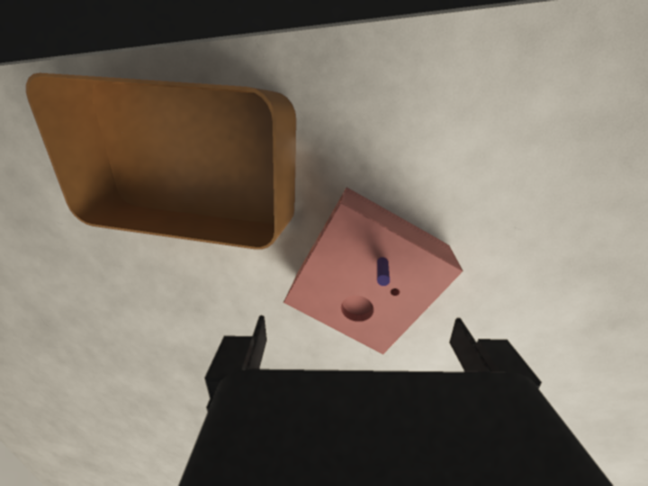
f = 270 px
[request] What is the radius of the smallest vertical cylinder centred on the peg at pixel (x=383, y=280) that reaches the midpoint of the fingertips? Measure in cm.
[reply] 2 cm
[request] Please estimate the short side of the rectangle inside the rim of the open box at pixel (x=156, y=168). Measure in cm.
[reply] 9 cm
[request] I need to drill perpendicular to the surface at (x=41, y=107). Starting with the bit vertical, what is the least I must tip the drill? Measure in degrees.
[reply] 90 deg
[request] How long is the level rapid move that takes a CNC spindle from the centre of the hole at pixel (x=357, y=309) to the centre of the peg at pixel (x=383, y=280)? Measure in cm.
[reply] 4 cm
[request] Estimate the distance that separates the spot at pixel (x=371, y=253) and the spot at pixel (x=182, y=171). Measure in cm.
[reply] 16 cm
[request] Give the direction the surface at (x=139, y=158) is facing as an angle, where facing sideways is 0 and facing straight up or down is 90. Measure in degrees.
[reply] 90 deg
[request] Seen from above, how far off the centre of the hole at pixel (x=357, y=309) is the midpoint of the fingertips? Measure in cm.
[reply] 2 cm
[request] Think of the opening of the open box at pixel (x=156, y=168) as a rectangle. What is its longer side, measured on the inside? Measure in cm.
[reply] 15 cm
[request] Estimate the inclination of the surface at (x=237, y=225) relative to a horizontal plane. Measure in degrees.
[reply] 90 deg
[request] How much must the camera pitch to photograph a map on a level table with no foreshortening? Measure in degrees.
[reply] 28 deg
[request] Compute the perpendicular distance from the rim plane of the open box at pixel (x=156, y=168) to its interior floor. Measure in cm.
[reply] 4 cm
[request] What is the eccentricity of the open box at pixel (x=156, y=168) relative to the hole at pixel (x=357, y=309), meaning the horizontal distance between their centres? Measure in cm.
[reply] 16 cm
